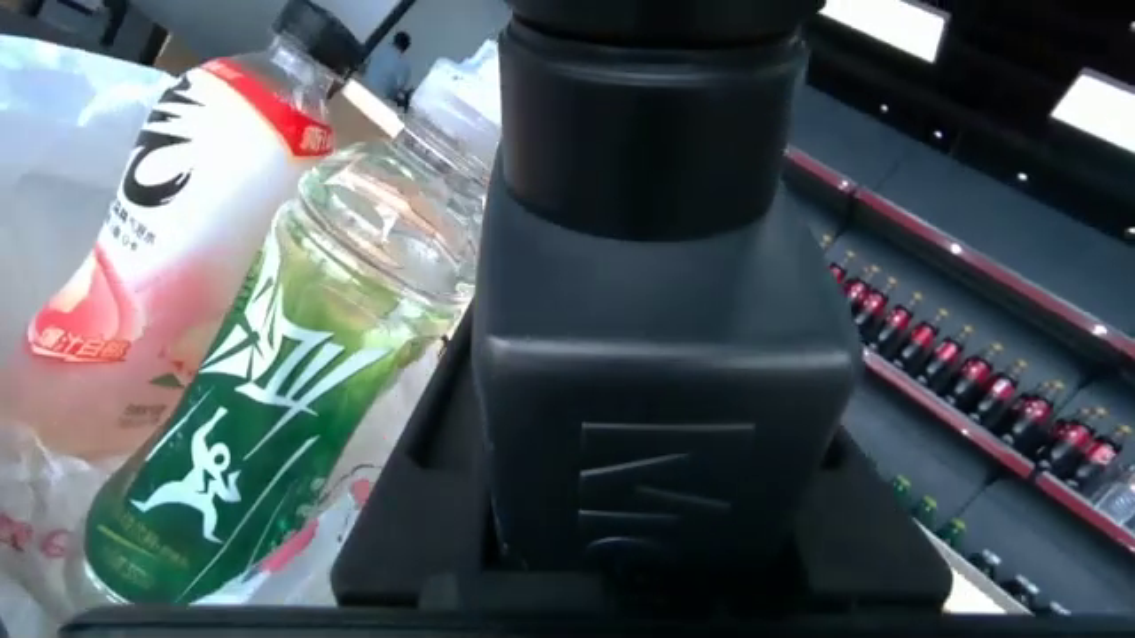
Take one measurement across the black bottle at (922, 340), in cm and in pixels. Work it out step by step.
Actual size: about 24.5 cm
Edge pixels: (902, 368), (944, 310)
Apparent size = sqrt((944 - 902)^2 + (368 - 310)^2) = 72 px
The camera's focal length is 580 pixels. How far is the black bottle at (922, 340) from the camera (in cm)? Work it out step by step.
Depth = focal length * actual size / apparent size = 580 * 24.5 / 72 = 197.4 cm
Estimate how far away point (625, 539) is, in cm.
6.7
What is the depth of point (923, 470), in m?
1.778
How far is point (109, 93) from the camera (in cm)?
25.4
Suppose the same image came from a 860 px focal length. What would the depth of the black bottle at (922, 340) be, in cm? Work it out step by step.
Depth = focal length * actual size / apparent size = 860 * 24.5 / 72 = 292.6 cm
